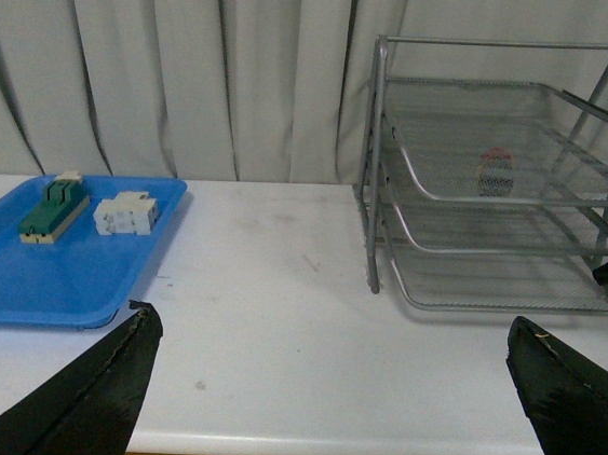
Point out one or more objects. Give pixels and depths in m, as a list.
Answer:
- white blocky component (123, 216): 0.577 m
- green-topped beige block (54, 210): 0.584 m
- blue tray (30, 259): 0.536 m

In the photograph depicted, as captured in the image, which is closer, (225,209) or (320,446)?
(320,446)

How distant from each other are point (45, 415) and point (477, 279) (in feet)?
1.75

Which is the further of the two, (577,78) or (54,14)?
(577,78)

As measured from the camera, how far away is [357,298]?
19.65 inches

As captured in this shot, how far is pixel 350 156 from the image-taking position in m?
0.71

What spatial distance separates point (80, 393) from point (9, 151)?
79.6 centimetres

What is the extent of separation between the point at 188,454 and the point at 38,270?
318mm

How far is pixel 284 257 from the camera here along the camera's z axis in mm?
562

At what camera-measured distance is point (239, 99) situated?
2.120ft

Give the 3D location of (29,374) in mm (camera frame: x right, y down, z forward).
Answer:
(-256, 138, 391)

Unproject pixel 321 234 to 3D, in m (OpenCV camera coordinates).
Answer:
(0.024, 0.010, 0.610)

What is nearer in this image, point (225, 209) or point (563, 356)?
point (563, 356)

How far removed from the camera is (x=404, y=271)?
0.55m

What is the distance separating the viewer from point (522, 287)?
0.53 m

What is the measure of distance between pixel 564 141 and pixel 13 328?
29.13 inches

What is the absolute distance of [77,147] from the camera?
2.289 feet

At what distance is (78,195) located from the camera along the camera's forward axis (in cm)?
62.6
